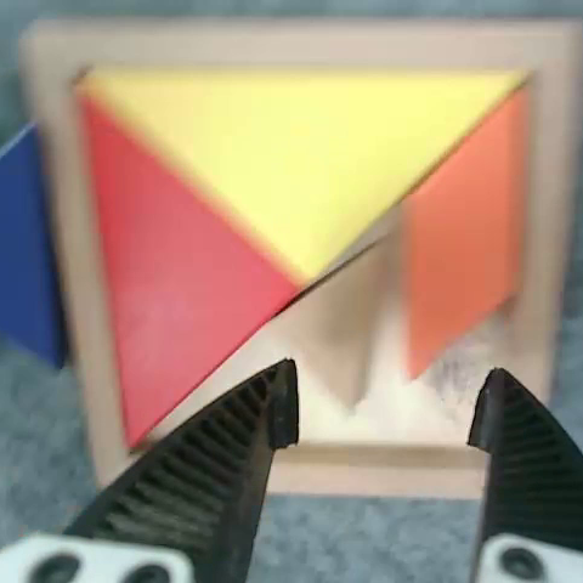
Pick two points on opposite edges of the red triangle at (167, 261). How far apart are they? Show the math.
True size ~ 4.3 cm
Edge pixels: (105, 270), (256, 249)
Size in pixels = sqrt((256 - 105)**2 + (270 - 249)**2) = 152 px
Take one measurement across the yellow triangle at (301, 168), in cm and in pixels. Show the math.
True size ~ 5.3 cm
Edge pixels: (300, 279), (302, 71)
Size in pixels = sqrt((302 - 300)**2 + (279 - 71)**2) = 208 px
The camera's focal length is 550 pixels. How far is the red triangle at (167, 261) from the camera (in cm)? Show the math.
Distance from the camera = focal length * true size / size in pixels = 550 * 4.3 / 152 = 15.6 cm
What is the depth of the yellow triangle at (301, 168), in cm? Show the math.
Distance from the camera = focal length * true size / size in pixels = 550 * 5.3 / 208 = 14.0 cm
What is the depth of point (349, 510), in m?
0.170
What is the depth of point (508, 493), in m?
0.088
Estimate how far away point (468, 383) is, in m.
0.153
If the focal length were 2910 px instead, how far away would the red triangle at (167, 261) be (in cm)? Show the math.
Distance from the camera = focal length * true size / size in pixels = 2910 * 4.3 / 152 = 82.3 cm
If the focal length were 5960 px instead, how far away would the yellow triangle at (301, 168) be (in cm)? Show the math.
Distance from the camera = focal length * true size / size in pixels = 5960 * 5.3 / 208 = 151.9 cm
